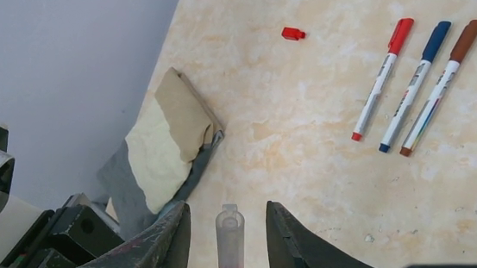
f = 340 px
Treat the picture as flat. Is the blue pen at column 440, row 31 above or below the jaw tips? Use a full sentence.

The blue pen at column 440, row 31 appears above the jaw tips in the picture.

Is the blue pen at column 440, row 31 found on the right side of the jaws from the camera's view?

yes

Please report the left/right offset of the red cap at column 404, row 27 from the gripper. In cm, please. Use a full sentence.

The left/right gap between the gripper fingers and the red cap at column 404, row 27 measures 18.1 centimeters right.

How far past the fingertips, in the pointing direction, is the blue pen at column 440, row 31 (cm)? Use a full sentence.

For the fingertips to be even with the blue pen at column 440, row 31, the arm must advance 23.2 centimeters.

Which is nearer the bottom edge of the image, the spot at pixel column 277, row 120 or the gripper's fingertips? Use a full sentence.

The gripper's fingertips are nearer the bottom of the image than the spot at pixel column 277, row 120.

